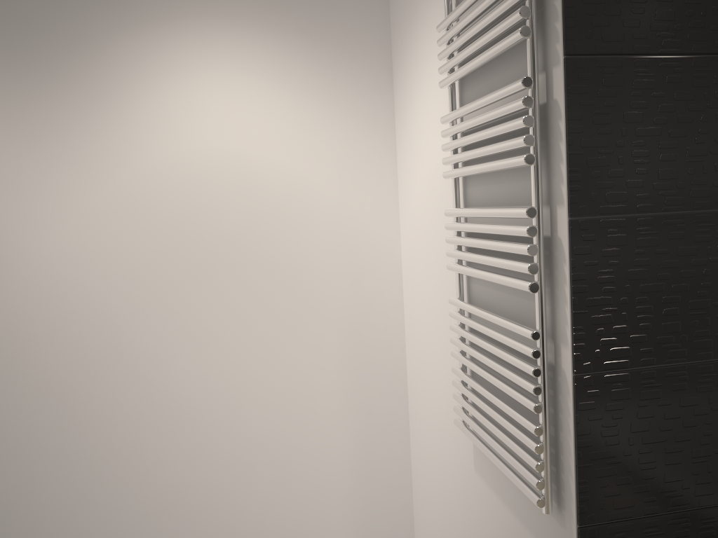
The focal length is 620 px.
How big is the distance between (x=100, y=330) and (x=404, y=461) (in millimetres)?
1183

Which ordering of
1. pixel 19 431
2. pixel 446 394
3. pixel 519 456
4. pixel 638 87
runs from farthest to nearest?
pixel 19 431 > pixel 446 394 > pixel 519 456 > pixel 638 87

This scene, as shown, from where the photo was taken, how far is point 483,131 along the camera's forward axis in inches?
51.5

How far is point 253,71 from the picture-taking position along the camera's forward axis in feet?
6.99

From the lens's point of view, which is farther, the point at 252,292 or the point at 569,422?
the point at 252,292

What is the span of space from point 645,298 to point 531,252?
0.72ft

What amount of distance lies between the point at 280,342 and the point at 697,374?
1390 millimetres

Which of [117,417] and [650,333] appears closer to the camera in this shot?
[650,333]

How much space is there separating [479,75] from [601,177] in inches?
18.5

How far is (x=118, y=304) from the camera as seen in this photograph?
2.10 metres

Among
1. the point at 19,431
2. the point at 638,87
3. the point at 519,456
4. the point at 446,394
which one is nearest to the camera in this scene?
the point at 638,87

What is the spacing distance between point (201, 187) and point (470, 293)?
3.39ft

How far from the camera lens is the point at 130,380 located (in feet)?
6.94

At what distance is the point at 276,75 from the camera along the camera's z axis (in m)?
2.15

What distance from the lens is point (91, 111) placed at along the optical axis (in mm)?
2044

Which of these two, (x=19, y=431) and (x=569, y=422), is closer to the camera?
(x=569, y=422)

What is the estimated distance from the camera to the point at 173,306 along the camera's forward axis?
2127 millimetres

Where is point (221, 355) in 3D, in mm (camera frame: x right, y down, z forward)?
(-480, 373, 2166)

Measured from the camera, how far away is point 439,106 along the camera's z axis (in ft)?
5.69

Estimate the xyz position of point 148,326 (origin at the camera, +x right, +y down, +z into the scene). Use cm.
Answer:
(-72, 27, 212)

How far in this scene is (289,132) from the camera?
217 cm

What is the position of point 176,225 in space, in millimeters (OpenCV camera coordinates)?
(-621, -80, 2114)

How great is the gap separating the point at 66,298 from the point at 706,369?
1.85 metres
